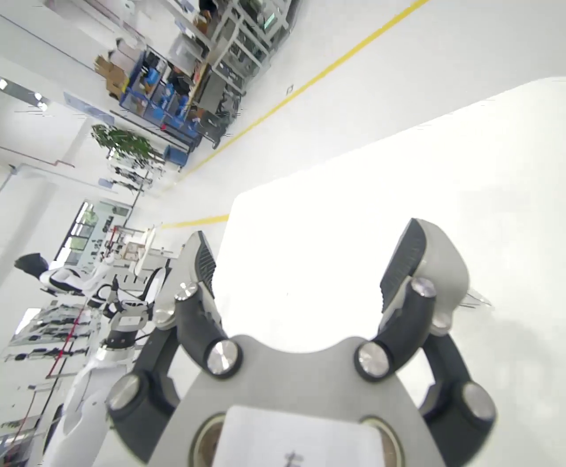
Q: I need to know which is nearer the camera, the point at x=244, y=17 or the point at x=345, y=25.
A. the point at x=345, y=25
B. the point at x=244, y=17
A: A. the point at x=345, y=25
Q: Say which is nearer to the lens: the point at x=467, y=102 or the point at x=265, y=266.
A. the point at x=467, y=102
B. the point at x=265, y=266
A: B. the point at x=265, y=266
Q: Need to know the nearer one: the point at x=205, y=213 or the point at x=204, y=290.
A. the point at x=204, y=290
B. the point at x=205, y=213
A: A. the point at x=204, y=290
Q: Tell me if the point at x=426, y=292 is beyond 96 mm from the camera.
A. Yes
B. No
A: B. No
